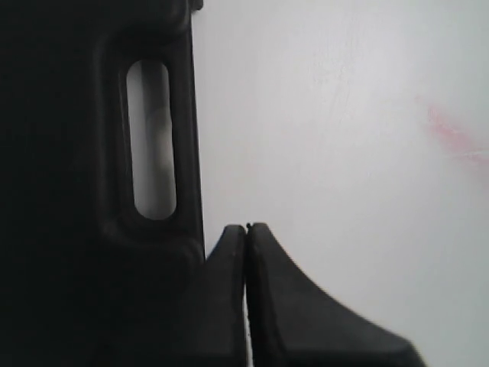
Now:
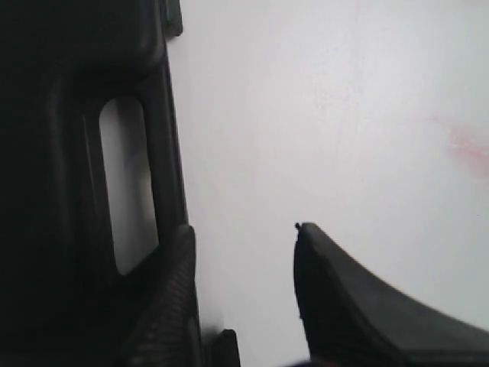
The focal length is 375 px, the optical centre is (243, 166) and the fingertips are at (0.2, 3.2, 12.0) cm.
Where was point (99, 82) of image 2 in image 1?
[136, 41]
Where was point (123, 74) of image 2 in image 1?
[156, 35]
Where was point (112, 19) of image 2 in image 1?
out of view
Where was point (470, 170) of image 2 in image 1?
[442, 147]
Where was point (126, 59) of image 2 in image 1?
[160, 23]
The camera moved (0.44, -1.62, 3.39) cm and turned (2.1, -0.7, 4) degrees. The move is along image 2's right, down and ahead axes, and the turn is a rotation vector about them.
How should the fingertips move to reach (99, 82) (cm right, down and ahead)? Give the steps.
Match in image 1: (136, 41)
Lens distortion: small
Without the rotation = (136, 41) rotated by (-2.1, 0.7, -4) degrees = (134, 64)
Shift in x = 134 - 99 = 35 px
Pixels from centre = 134 - 243 = -109 px
Depth = (focal length * move right - pixels from centre * move ahead) / shift = (375 * 0.44 - (-109) * 3.39) / 35 = (165 - (-369.51)) / 35 = 534.51 / 35 = 15.3 cm
Right of the camera = (x - centre x) * depth / focal length = (99 - 243) * 15.3 / 375 = -5.9 cm
Down from the camera = (y - centre y) * depth / focal length = (82 - 166) * 15.3 / 375 = -3.4 cm
From the fingertips = (right, down, depth) - fingertips = (-5.9, -3.4, 15.3) - (0.2, 3.2, 12.0) = (-6.1, -6.6, 3.3) cm
Between the fingers? no
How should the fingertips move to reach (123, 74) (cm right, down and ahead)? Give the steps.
Match in image 1: (156, 35)
Lens distortion: small
Without the rotation = (156, 35) rotated by (-2.1, 0.7, -4) degrees = (153, 57)
Shift in x = 153 - 123 = 30 px
Pixels from centre = 153 - 243 = -90 px
Depth = (focal length * move right - pixels from centre * move ahead) / shift = (375 * 0.44 - (-90) * 3.39) / 30 = (165 - (-305.1)) / 30 = 470.1 / 30 = 15.7 cm
Right of the camera = (x - centre x) * depth / focal length = (123 - 243) * 15.7 / 375 = -5.0 cm
Down from the camera = (y - centre y) * depth / focal length = (74 - 166) * 15.7 / 375 = -3.9 cm
From the fingertips = (right, down, depth) - fingertips = (-5.0, -3.9, 15.7) - (0.2, 3.2, 12.0) = (-5.2, -7.1, 3.7) cm
Between the fingers? no
